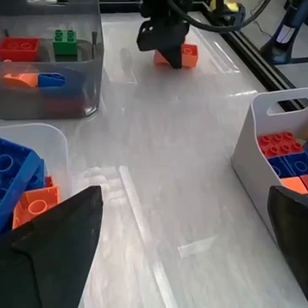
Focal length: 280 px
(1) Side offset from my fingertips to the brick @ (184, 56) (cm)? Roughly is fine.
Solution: 3 to the right
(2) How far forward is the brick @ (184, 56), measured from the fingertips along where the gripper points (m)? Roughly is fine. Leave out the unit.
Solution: 0.35
